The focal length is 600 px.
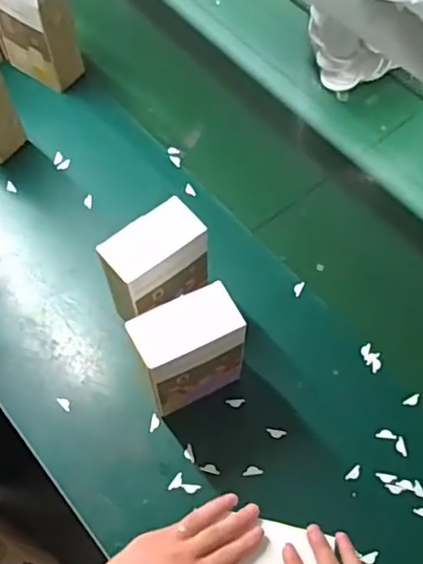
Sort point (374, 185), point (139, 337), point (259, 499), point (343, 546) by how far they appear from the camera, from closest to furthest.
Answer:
point (343, 546) < point (139, 337) < point (259, 499) < point (374, 185)

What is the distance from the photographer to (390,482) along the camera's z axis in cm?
73.0

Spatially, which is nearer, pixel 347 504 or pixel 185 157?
pixel 347 504

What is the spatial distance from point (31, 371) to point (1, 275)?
0.170 meters

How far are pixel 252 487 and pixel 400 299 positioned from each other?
0.332m

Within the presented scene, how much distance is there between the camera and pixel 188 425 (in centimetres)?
76.9

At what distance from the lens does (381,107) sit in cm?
106.0

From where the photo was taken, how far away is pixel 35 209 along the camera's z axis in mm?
949

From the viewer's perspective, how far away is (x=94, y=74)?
1106mm

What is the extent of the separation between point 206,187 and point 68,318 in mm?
305

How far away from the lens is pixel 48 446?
2.458ft

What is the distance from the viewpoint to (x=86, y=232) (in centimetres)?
92.2

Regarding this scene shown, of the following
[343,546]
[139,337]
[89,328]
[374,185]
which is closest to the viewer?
[343,546]

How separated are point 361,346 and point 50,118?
0.637 m

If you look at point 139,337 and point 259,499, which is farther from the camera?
point 259,499

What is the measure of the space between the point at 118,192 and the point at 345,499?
0.564 metres

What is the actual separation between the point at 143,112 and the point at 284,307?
43.3cm

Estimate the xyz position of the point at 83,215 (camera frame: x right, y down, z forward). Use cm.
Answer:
(-20.0, -10.3, 94.0)

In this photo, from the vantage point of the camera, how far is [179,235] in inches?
28.53

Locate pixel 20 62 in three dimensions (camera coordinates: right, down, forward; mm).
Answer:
(-326, -370, 1050)

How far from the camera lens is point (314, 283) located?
874 mm

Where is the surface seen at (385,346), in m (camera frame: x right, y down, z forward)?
(0.236, 0.089, 0.816)

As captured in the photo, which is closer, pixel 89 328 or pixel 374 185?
pixel 89 328
